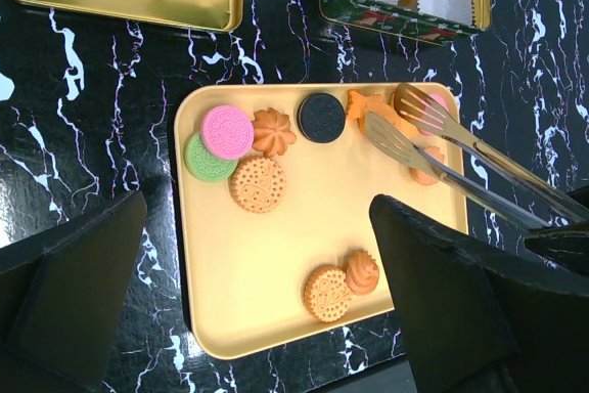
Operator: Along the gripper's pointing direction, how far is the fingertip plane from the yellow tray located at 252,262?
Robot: 6.6 cm from the fingertips.
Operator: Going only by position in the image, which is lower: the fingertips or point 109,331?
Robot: In the image, point 109,331 appears lower than the fingertips.
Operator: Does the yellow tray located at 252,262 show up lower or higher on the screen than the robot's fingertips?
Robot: The yellow tray located at 252,262 is lower in the image.
